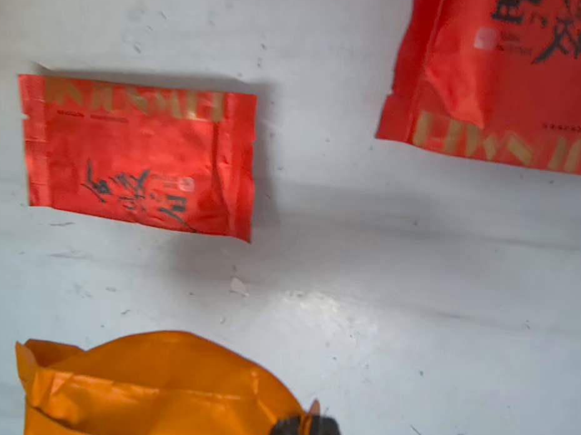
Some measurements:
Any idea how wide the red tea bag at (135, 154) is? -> About 0.053 m across.
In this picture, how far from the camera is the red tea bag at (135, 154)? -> It's roughly 0.171 m from the lens.
